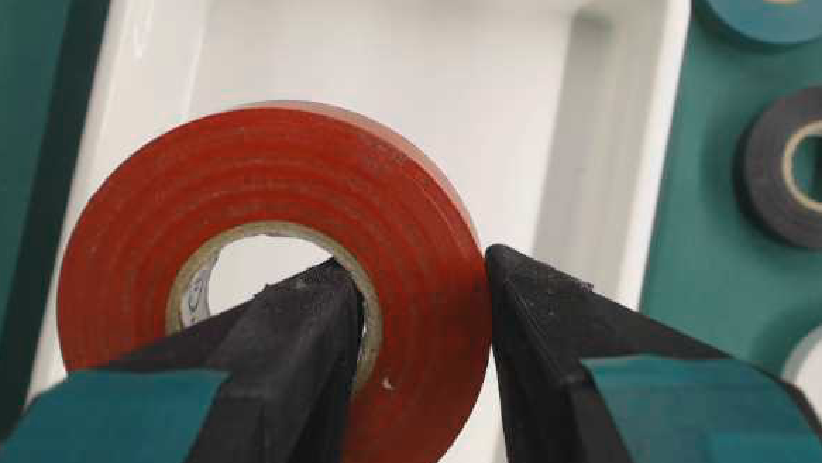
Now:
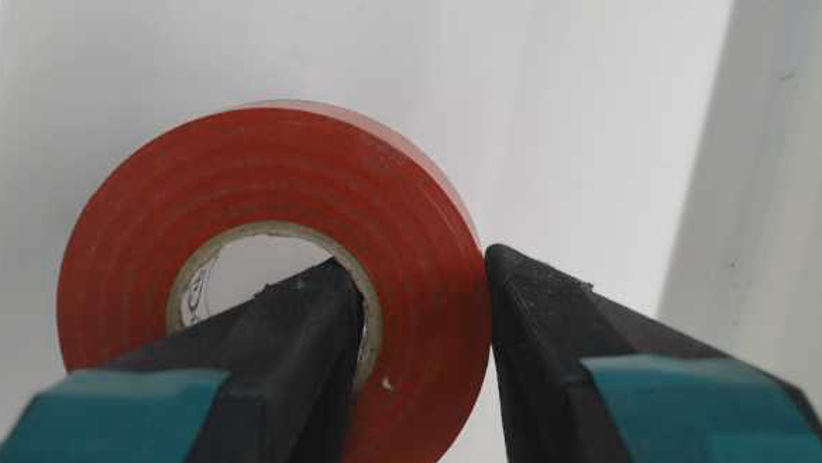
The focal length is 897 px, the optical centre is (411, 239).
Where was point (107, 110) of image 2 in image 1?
hidden
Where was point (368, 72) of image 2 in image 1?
hidden
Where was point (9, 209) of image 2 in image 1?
hidden
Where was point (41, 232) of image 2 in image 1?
hidden
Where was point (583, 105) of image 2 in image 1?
[476, 193]
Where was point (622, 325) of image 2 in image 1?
on the gripper
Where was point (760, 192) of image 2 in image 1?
[571, 235]
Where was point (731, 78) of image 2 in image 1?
[552, 177]
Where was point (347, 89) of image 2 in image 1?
hidden
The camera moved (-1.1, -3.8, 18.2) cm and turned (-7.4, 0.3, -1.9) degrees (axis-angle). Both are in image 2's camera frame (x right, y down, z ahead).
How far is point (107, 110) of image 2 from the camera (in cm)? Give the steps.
Same point in image 1: hidden, so can't triangulate
Depth by eye ≈ 20.8 cm
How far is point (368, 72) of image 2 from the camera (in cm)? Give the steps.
Same point in image 1: hidden, so can't triangulate
Depth by eye ≈ 20.5 cm
